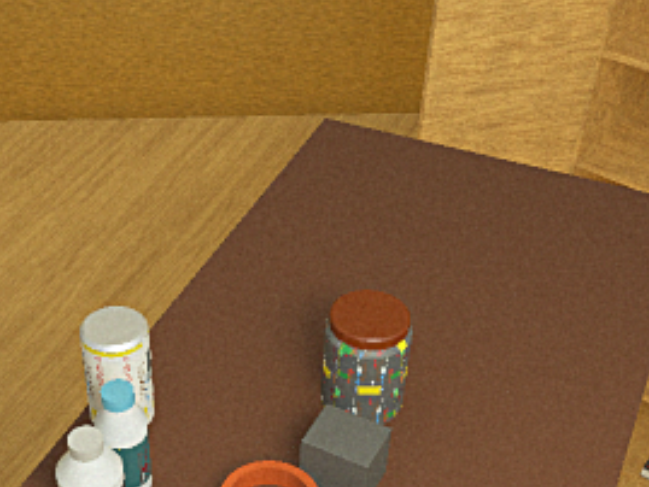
> Distance, the spot at pixel x=211, y=485 to the bottle @ x=126, y=435 (meters)? Roughly is fine.
0.12
> How far is the bottle @ x=126, y=435 from me, looking through this camera (meters)? Roughly is fine.
0.92
> I want to know how far the spot at pixel x=433, y=321 is from the can @ x=117, y=355. Report lengths in meters. Roughly is fine.
0.39
> Estimate, in the real 3D scene, the distance from the spot at pixel x=112, y=449 to the spot at pixel x=160, y=283. Report lengths in meters. Roughly is fine.
1.82
> Estimate the real-world distance between the spot at pixel x=363, y=389 and the spot at pixel x=92, y=374. Report lengths in meters. Roughly is fine.
0.26
> Given the can @ x=117, y=355 and the spot at pixel x=305, y=285, return the one closer to the camera.
can @ x=117, y=355
> Which lies at the greater depth: the spot at pixel x=92, y=374 or the spot at pixel x=160, y=283?
spot at pixel x=160, y=283
